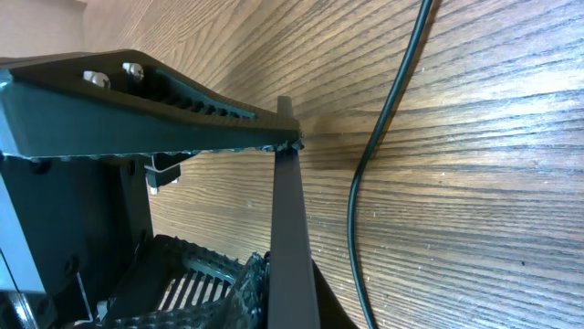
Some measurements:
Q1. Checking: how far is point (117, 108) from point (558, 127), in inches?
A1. 6.4 in

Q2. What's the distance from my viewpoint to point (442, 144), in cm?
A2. 15.4 cm

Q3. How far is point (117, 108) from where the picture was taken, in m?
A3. 0.075 m

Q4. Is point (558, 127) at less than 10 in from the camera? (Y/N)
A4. Y

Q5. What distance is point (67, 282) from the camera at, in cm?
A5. 9.7 cm

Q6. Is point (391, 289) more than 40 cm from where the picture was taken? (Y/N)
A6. N

